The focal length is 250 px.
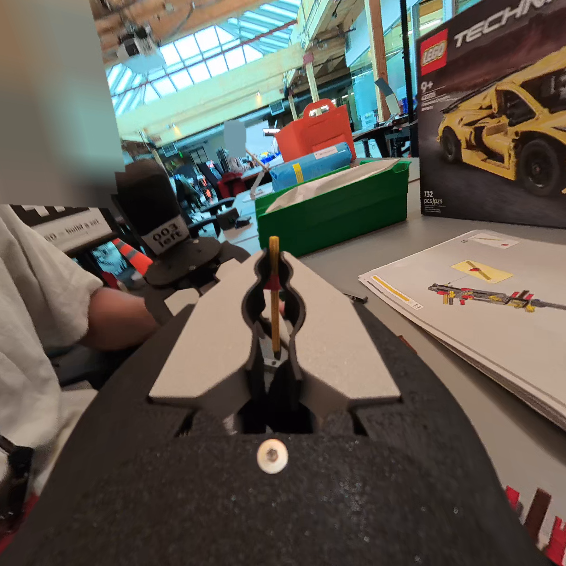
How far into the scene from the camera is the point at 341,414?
0.197 ft

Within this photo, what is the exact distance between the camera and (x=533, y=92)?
288 mm

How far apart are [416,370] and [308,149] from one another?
4.556 ft

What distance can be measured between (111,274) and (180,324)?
1937 mm

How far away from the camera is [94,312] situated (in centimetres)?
39.7

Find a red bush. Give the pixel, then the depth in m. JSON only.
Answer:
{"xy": [271, 283], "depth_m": 0.141}

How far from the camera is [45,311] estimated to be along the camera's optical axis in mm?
351

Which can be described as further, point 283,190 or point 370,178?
point 283,190

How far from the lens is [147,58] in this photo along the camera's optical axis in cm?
359.7

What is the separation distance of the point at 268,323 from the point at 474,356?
0.16 m

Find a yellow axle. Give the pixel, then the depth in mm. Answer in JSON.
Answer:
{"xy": [274, 319], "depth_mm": 153}

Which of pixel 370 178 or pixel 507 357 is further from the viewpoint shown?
pixel 370 178

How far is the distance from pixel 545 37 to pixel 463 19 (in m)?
0.10

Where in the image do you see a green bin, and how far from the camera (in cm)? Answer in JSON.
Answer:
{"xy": [335, 207], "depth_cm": 45.3}

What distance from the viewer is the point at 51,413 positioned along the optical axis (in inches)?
10.86

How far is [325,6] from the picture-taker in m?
4.70

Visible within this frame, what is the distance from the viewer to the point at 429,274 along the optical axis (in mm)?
321

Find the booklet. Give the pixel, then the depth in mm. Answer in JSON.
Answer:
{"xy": [498, 309], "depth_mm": 235}

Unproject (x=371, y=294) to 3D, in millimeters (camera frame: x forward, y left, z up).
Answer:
(324, -112, -15)

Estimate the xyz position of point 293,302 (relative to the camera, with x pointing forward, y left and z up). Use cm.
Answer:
(10.1, -0.4, -0.7)

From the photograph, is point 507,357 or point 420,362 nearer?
point 420,362
